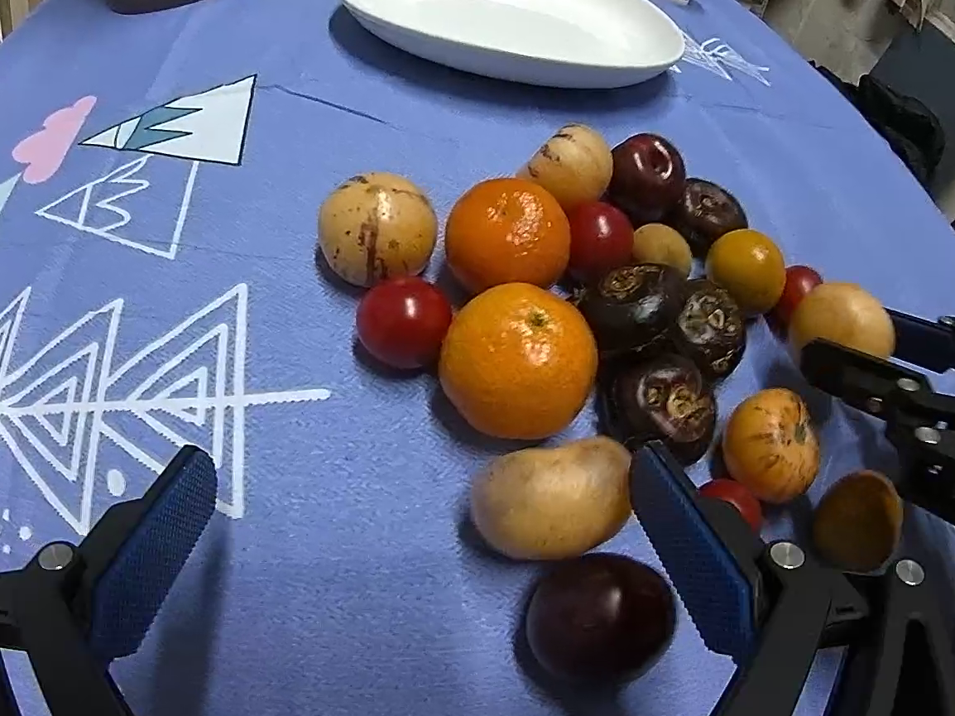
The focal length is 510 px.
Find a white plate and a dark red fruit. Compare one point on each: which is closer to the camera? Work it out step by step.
White plate: pixel (502, 14), depth ≈ 35.7 cm
Dark red fruit: pixel (405, 317), depth ≈ 15.7 cm
Depths: 15.7 < 35.7
Closer: dark red fruit
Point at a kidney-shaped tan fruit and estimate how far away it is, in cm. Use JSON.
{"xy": [548, 504], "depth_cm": 11.5}
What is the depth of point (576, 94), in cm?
29.2
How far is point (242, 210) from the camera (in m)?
0.21
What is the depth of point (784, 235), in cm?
23.7
